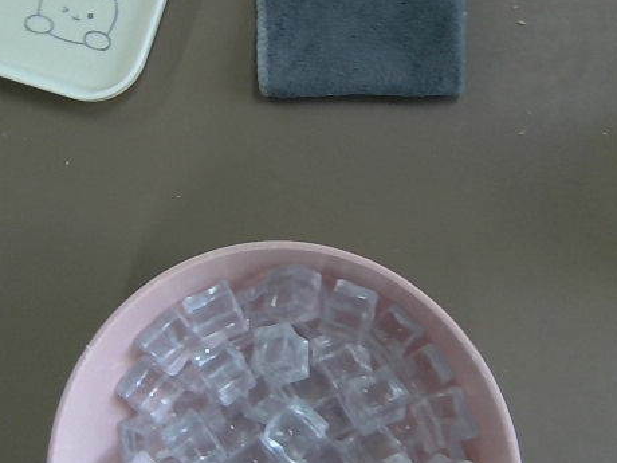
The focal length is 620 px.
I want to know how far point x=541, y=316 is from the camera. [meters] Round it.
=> 0.35 m
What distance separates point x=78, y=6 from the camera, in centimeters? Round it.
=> 40 cm
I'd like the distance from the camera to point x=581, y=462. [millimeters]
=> 337 mm
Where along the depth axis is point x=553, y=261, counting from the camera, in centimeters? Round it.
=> 35 cm
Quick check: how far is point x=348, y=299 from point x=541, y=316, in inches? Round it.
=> 5 in
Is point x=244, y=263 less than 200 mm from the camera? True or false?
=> false
